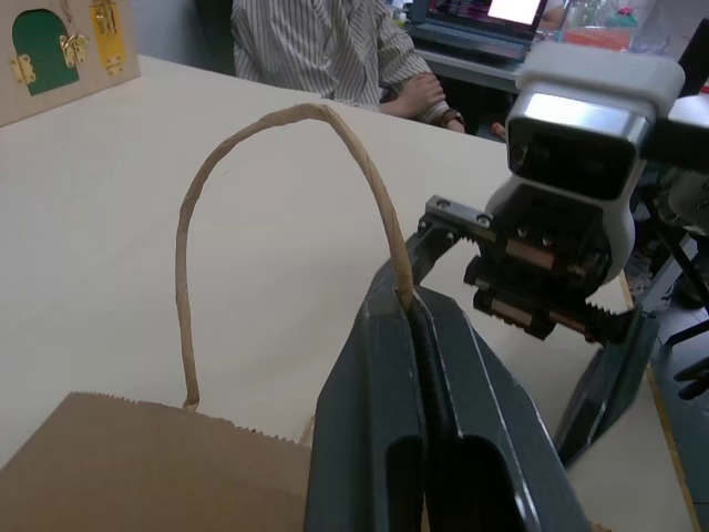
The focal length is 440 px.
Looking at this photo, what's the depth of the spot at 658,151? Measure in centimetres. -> Looks like 14.0 centimetres.
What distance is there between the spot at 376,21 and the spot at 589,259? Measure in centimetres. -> About 101.3 centimetres, straight-line.
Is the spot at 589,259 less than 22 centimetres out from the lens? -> Yes.
